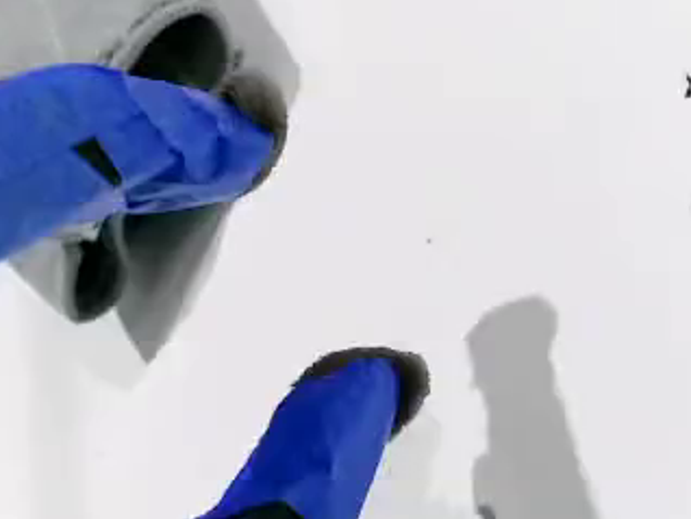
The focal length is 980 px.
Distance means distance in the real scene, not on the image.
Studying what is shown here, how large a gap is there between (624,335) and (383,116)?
0.278 ft

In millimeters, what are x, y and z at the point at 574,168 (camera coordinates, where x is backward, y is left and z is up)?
(-153, -36, 15)

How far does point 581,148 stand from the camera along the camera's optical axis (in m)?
0.153

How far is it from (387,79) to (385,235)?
0.037 m

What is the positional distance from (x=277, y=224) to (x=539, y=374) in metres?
0.096

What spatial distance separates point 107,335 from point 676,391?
0.640ft

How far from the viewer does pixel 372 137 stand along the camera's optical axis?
205mm

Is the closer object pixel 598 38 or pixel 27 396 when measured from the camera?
pixel 598 38

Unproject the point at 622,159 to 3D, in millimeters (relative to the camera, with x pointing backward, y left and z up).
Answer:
(-145, -42, 15)

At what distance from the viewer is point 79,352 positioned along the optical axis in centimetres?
29.9

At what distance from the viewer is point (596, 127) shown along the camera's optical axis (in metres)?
0.151

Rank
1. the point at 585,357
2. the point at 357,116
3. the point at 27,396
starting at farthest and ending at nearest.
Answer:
the point at 27,396
the point at 357,116
the point at 585,357

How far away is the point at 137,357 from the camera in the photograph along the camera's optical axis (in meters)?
0.267

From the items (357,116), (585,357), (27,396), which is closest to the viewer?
(585,357)

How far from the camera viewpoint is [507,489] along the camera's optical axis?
0.480ft

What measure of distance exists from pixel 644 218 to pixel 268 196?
0.115m

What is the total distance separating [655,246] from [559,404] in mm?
27

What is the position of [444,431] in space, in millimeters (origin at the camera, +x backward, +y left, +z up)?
(-162, -16, -28)

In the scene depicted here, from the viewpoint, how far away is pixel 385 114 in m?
0.203

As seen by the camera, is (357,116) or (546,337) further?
(357,116)

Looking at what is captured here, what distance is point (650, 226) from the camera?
0.449 feet

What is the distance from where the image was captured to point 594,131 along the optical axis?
151 millimetres
